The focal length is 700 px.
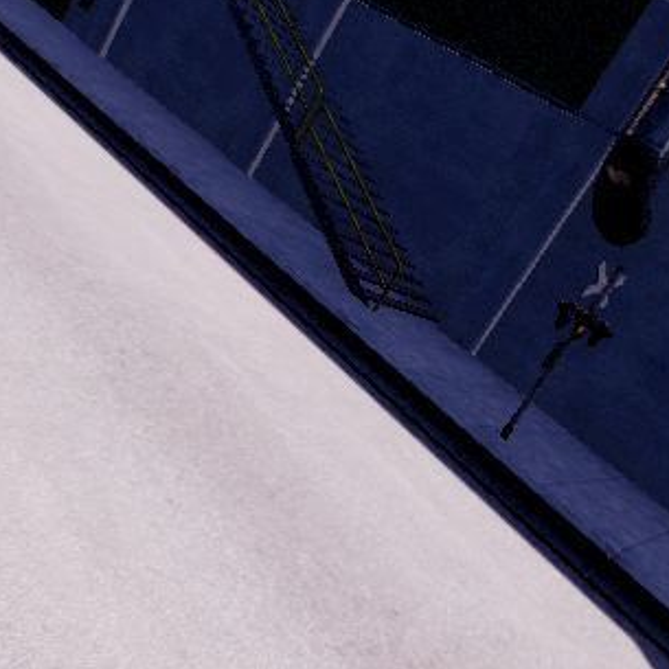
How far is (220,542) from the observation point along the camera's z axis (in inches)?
183

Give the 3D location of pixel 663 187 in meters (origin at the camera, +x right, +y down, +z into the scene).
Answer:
(5.93, -2.64, 11.97)

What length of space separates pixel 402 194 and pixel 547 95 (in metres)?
3.72

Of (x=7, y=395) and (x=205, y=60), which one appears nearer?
(x=7, y=395)

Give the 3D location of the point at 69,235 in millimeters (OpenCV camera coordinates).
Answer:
(-2808, -1051, 8339)

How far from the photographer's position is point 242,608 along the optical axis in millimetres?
4184

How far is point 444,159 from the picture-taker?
1500 cm

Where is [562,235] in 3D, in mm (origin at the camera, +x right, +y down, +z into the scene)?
(4420, -1885, 13043)

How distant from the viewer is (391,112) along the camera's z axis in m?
16.1

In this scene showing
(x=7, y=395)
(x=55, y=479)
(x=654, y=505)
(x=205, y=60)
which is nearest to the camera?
(x=55, y=479)

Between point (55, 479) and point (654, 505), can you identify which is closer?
point (55, 479)

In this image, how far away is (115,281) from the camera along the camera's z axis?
7830mm

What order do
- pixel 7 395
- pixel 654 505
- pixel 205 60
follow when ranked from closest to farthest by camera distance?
pixel 7 395 < pixel 654 505 < pixel 205 60

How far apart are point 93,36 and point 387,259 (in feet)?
44.6

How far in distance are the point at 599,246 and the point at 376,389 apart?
5937mm

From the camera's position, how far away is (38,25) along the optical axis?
21.3m

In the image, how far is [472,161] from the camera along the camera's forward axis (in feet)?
47.7

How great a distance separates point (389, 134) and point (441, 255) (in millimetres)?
3266

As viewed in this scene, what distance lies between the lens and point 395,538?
591cm

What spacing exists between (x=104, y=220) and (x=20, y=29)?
37.9 ft

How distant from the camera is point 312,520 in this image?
5479mm

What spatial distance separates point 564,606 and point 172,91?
60.8 feet

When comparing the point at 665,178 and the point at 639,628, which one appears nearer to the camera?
the point at 639,628
